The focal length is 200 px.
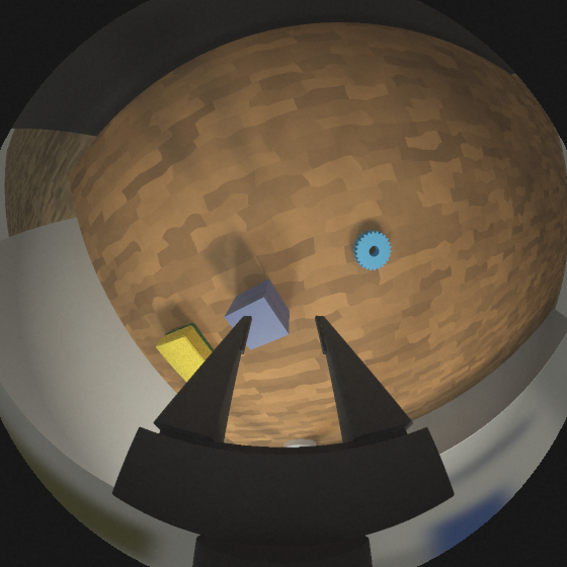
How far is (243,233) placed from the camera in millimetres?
211

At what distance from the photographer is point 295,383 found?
0.984ft

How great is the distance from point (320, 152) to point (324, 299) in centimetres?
17.3

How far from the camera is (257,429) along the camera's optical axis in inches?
14.94

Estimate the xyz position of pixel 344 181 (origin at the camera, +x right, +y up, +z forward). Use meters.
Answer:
(0.066, 0.110, 0.185)

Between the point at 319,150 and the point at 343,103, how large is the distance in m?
0.073

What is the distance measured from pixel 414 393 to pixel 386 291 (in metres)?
0.302

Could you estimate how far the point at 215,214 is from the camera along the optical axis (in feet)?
0.667

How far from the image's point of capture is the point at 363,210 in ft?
0.641

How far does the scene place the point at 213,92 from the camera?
14.3 cm

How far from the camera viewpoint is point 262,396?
319 millimetres

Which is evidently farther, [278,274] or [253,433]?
[253,433]

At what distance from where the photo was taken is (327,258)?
8.61 inches

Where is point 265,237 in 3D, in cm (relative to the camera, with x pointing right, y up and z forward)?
(-2.0, 5.1, 21.2)

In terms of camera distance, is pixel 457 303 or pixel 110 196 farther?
pixel 457 303

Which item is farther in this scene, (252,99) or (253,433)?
(253,433)

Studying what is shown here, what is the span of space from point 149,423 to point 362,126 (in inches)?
32.36
